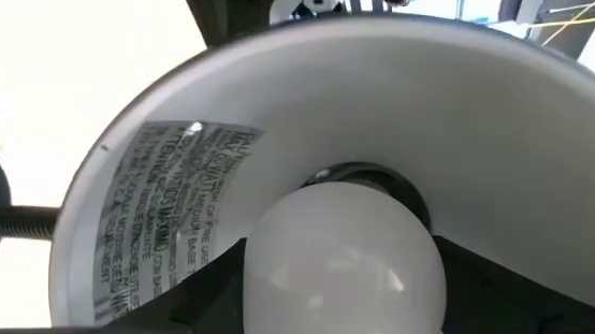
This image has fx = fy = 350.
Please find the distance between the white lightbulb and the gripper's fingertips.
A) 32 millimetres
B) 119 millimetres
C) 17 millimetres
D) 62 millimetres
A

